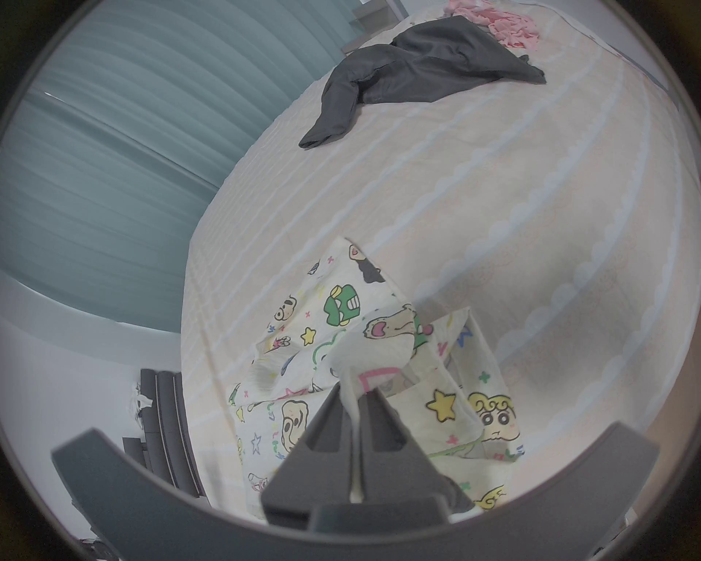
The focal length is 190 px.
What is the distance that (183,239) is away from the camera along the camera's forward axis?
1.162m

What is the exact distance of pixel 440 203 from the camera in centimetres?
17.6

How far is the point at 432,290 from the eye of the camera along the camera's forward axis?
0.160m

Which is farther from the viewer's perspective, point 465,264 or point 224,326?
point 224,326

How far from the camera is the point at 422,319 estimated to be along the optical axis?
6.21 inches

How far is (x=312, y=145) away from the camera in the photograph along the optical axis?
365 millimetres

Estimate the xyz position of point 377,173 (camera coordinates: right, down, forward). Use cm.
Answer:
(3.8, -14.7, 23.7)

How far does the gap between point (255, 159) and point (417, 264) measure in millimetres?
828

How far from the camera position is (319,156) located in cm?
34.1

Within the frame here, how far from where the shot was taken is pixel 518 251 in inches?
4.95

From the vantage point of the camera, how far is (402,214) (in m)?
0.198

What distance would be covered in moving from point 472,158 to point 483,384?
22.4 cm

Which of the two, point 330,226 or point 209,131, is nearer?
point 330,226

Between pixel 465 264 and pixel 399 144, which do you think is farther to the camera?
pixel 399 144

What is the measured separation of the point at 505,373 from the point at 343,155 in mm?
367

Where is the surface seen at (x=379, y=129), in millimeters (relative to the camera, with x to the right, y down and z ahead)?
(50, -257, 266)

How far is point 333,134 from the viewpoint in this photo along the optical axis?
1.033 feet

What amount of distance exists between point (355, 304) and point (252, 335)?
0.662 feet

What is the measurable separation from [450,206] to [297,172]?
1.102ft

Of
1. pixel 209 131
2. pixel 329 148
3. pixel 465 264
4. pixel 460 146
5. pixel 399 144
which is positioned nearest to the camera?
pixel 465 264

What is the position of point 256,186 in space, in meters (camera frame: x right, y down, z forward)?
(-0.286, -0.288, 0.502)

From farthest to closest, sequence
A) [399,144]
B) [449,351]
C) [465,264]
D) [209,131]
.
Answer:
[209,131], [399,144], [465,264], [449,351]

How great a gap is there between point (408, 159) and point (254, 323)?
1.113ft
